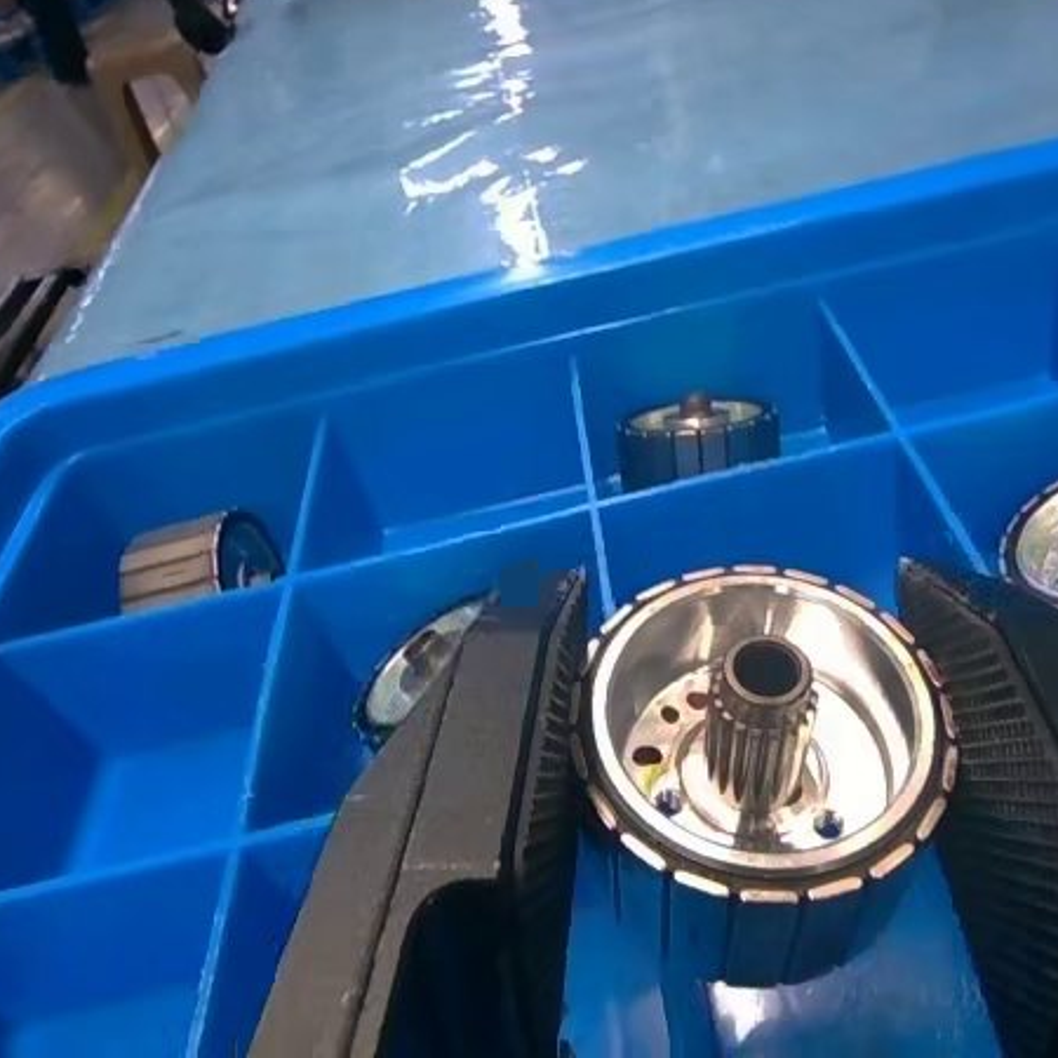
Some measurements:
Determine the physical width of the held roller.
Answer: 3.3 centimeters.
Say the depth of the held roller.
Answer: 7.7 centimeters.
